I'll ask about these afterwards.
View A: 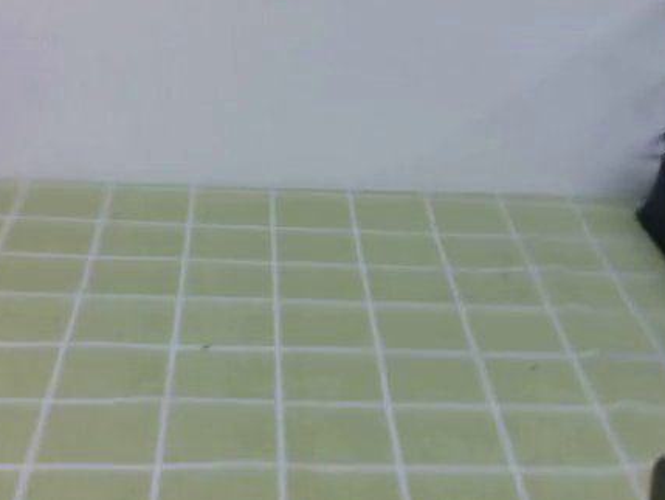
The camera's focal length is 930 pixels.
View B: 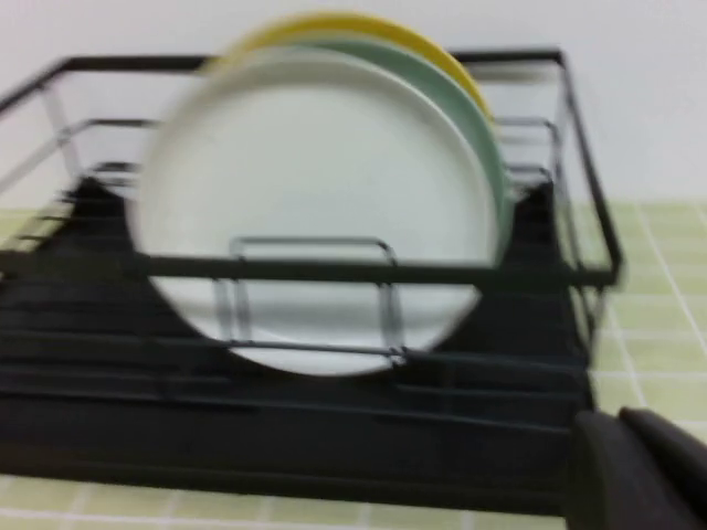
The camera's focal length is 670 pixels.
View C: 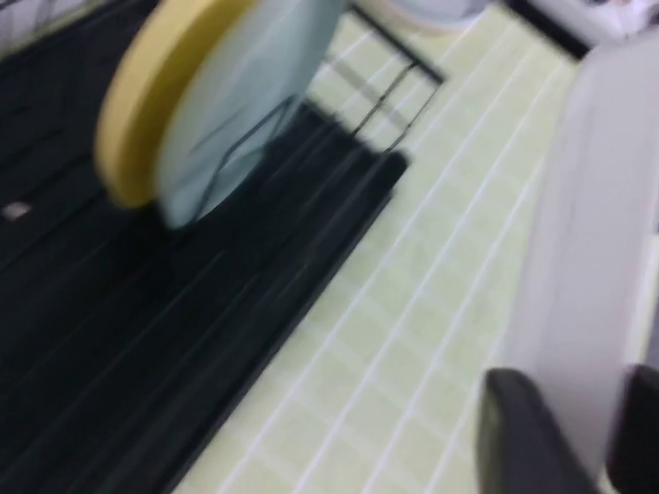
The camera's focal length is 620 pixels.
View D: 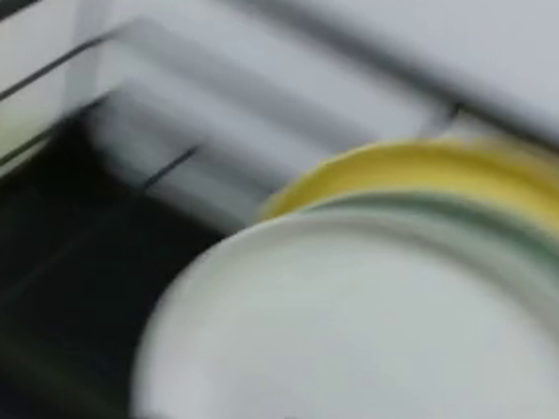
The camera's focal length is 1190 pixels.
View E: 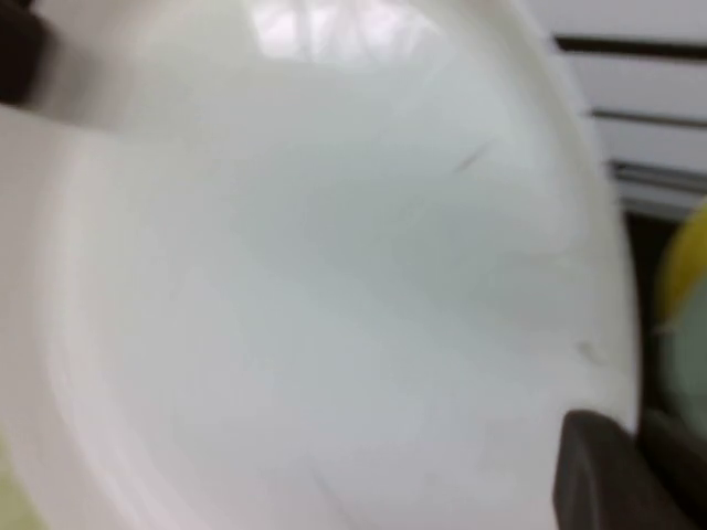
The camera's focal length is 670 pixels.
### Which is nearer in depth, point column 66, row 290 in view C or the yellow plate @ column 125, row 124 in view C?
yellow plate @ column 125, row 124 in view C

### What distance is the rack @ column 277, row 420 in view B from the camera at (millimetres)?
382

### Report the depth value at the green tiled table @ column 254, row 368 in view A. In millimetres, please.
409

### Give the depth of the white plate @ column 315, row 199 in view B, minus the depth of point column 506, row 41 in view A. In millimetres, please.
-169

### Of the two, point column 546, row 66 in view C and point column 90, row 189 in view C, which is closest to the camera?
point column 90, row 189 in view C

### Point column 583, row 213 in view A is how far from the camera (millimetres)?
562

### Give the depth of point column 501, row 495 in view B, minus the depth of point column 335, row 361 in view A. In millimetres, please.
-89

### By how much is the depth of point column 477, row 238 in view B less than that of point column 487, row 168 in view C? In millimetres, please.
263

